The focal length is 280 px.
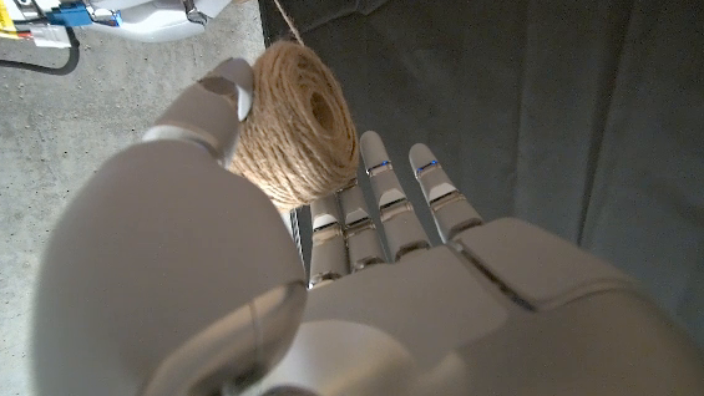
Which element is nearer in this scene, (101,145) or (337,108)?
(337,108)

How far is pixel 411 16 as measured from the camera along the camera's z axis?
19.93 inches

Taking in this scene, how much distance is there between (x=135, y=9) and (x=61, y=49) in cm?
54.2

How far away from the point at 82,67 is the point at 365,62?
0.618 metres

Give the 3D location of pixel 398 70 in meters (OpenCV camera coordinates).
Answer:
(0.087, -0.228, 0.548)

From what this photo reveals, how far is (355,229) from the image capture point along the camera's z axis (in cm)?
13.2

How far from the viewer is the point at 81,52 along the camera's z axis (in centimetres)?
56.0

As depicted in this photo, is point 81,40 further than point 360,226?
Yes

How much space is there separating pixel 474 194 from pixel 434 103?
16.5cm

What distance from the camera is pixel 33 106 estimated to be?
517mm

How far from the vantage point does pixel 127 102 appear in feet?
2.082

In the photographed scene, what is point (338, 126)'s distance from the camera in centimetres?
13.0

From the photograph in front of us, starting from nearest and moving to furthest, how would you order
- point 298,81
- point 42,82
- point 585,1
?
1. point 298,81
2. point 585,1
3. point 42,82

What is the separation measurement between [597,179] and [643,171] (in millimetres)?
41

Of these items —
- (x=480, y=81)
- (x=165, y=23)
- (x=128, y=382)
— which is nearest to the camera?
(x=128, y=382)

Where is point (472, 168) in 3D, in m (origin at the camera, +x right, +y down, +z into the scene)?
(0.205, -0.046, 0.494)

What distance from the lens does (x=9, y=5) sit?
18.2 cm

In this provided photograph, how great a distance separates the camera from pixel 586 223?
407 mm

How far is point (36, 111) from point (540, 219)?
95.4 cm

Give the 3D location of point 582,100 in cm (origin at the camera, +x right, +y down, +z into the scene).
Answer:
(29.3, -11.5, 38.0)

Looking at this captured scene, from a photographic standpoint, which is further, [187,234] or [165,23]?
[165,23]

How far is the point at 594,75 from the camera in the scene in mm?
367

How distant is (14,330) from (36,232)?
200mm
